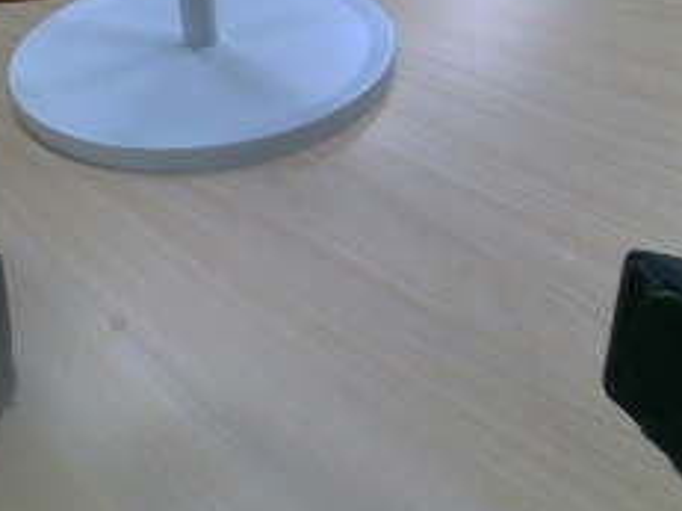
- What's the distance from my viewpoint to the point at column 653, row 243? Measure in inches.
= 9.8
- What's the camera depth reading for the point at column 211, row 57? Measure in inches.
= 12.9
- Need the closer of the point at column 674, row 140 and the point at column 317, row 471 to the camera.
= point at column 317, row 471
